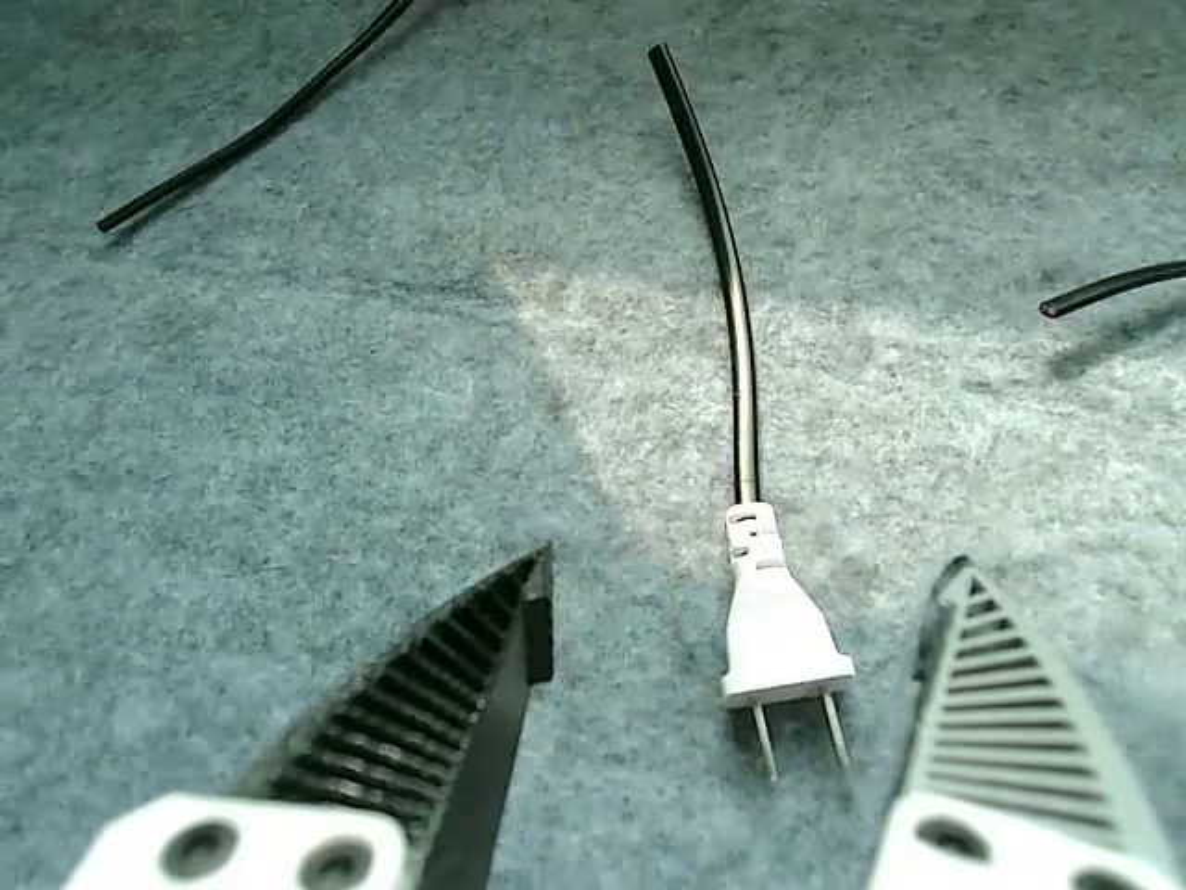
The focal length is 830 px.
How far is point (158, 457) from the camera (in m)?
0.201
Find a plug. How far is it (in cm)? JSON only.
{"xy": [784, 657], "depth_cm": 15.0}
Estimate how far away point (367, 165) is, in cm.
23.5
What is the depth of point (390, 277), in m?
0.216
